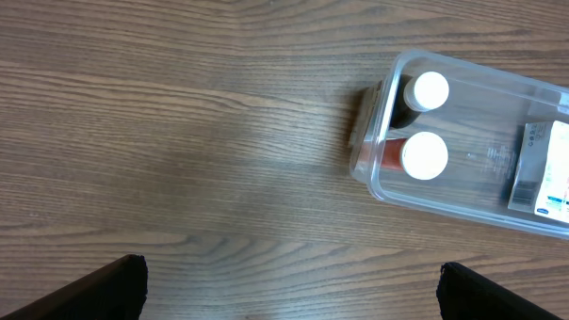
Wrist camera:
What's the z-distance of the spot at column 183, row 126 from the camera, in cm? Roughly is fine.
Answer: The spot at column 183, row 126 is at a depth of 33 centimetres.
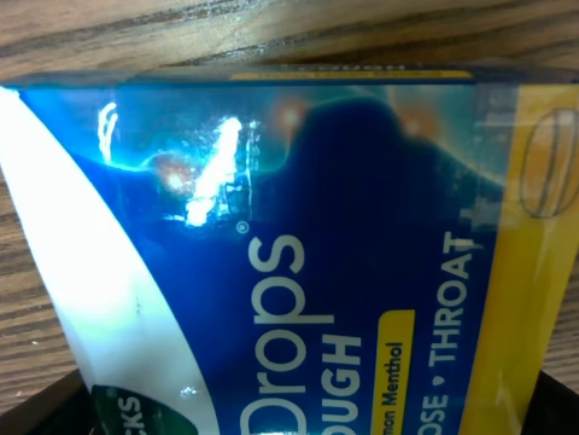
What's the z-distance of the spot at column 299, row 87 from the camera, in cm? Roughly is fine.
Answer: The spot at column 299, row 87 is at a depth of 5 centimetres.
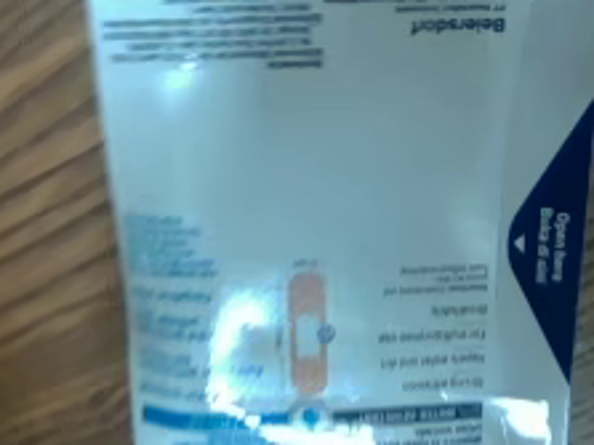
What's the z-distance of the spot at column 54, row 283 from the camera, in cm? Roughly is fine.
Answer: The spot at column 54, row 283 is at a depth of 20 centimetres.
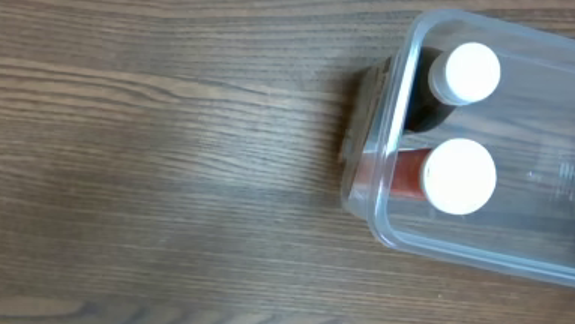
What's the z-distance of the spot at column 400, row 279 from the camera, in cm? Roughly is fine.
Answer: The spot at column 400, row 279 is at a depth of 37 centimetres.
